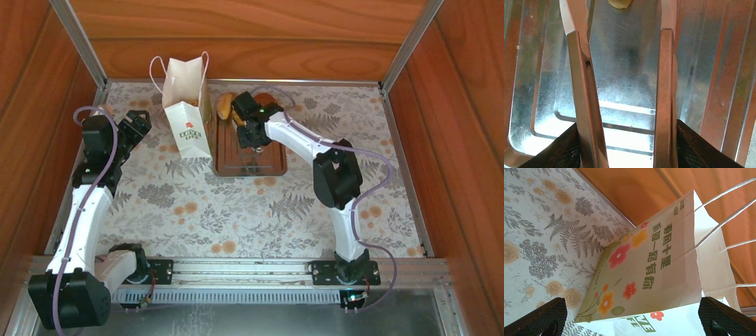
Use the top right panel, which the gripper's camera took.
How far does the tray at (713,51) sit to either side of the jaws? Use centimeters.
8.5 cm to the right
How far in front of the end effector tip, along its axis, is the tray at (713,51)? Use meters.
0.089 m
